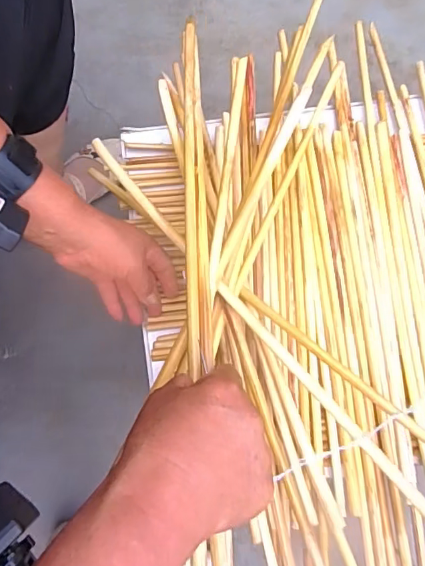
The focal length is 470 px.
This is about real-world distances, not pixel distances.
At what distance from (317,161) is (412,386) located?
26.5 centimetres

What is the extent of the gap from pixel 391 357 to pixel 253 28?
745mm

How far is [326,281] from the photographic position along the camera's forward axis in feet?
1.81

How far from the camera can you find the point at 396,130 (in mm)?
607

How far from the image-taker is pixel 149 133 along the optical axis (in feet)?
1.91

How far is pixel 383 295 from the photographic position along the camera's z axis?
55.7 cm

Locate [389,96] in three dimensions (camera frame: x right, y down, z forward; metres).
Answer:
(0.227, -0.256, 0.630)

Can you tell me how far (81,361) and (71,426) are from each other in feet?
0.33

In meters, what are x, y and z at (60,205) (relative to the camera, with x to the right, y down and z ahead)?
(-0.128, -0.069, 0.371)

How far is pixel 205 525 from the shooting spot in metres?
0.27

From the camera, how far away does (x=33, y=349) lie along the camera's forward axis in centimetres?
75.7

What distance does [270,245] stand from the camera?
551mm

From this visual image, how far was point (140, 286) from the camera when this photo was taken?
1.428 ft

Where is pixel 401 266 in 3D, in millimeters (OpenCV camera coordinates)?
(210, -29, 570)

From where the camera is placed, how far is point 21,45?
430mm
